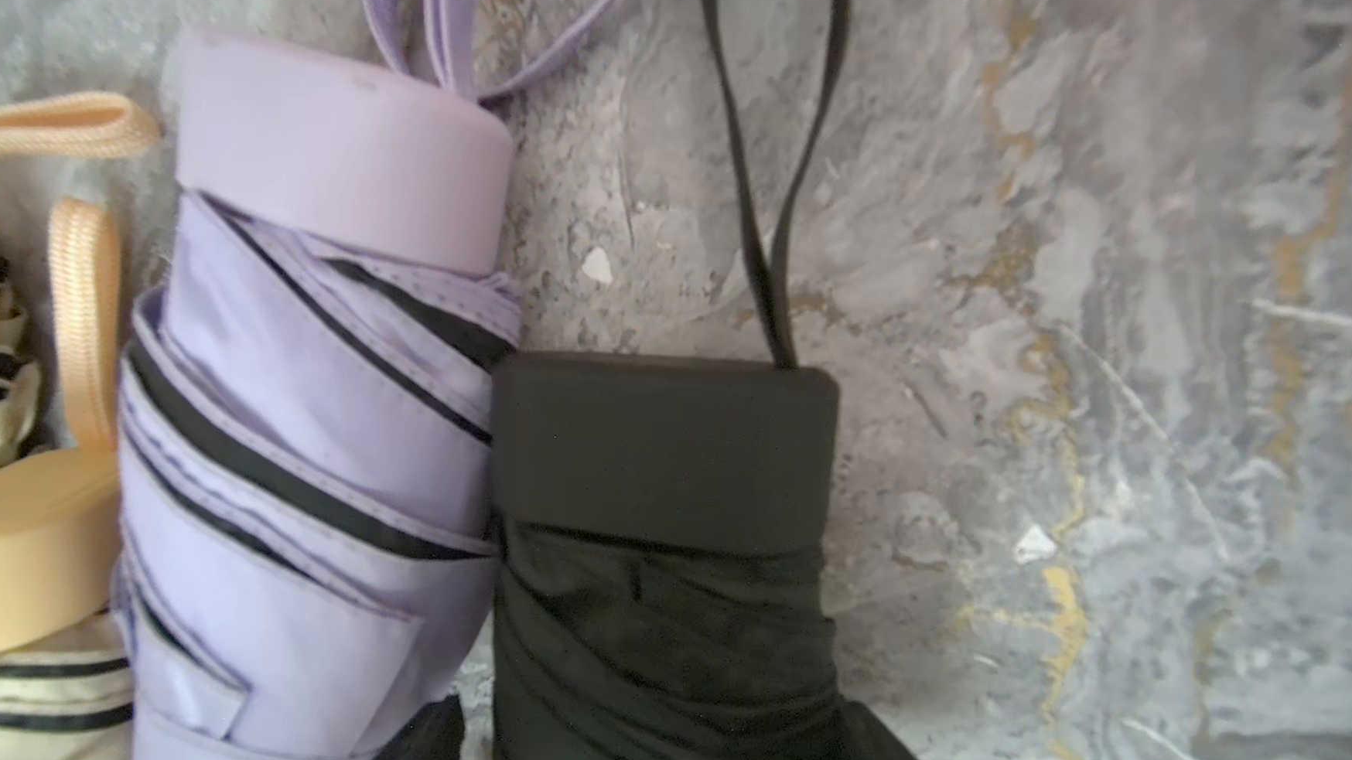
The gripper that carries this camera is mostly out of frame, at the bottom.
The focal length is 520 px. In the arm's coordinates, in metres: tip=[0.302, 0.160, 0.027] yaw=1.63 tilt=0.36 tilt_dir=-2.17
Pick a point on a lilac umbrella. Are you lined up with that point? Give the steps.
Lilac umbrella: pixel (295, 425)
Spot straight below the gripper: (651, 729)
Offset right in the picture ≈ -0.055 m
Offset up in the picture ≈ 0.052 m
Picture right, in the arm's axes = (cos(yaw), sin(yaw)) = (cos(1.63), sin(1.63)) = (-0.059, 0.998)
Picture up, in the arm's axes = (-sin(yaw), cos(yaw)) = (-0.998, -0.059)
Move = offset right · picture right + offset up · picture up = -0.055 · (-0.059, 0.998) + 0.052 · (-0.998, -0.059) = (-0.049, -0.058) m
Goal = tip + move = (0.302, 0.160) + (-0.049, -0.058) = (0.253, 0.102) m
Distance to move = √((-0.049)² + (-0.058)²) = 0.076 m
Lined up (within 0.02 m)? 0.076 ≥ 0.02, so no
